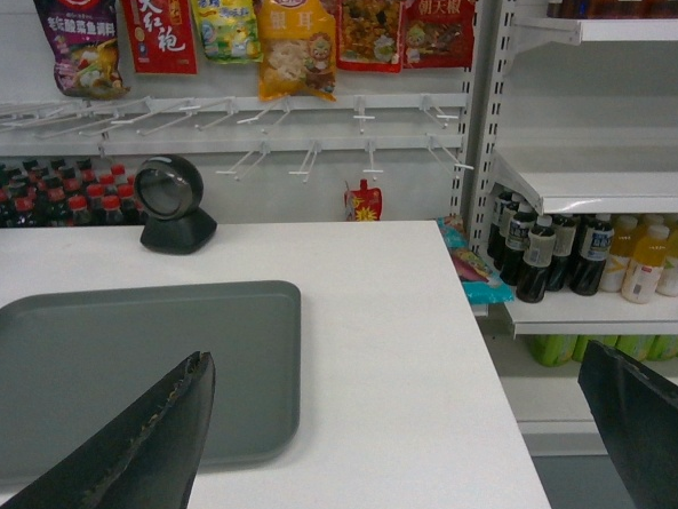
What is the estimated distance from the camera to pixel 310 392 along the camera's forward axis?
0.425 meters

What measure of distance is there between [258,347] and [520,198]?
79.3 centimetres

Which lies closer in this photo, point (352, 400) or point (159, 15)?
point (352, 400)

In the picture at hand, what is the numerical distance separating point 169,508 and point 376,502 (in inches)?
11.38

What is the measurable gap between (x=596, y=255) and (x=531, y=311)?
0.633 feet

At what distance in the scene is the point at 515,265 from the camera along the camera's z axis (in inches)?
41.11

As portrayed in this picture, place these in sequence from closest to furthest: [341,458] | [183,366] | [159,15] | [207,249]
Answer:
[183,366] < [341,458] < [207,249] < [159,15]

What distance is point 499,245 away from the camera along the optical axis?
3.695 ft

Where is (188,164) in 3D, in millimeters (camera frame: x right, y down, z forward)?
(-210, -125, 643)

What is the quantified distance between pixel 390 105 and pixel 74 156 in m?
0.764

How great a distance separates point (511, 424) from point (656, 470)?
345mm

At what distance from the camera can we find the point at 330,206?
3.907 ft

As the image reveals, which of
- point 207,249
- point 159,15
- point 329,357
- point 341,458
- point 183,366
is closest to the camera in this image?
point 183,366

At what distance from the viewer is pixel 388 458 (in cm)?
36.4

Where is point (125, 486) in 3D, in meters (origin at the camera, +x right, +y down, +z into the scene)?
(-0.032, 0.035, 0.068)

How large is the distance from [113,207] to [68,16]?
40.4 cm

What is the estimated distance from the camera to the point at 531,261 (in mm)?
988

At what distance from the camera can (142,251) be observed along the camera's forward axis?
672 millimetres

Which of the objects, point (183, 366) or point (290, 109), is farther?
point (290, 109)

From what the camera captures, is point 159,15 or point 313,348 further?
point 159,15

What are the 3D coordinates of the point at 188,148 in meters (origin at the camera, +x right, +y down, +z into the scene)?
(-0.363, -0.255, 1.112)

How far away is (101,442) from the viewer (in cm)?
7.2

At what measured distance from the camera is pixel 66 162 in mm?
1112
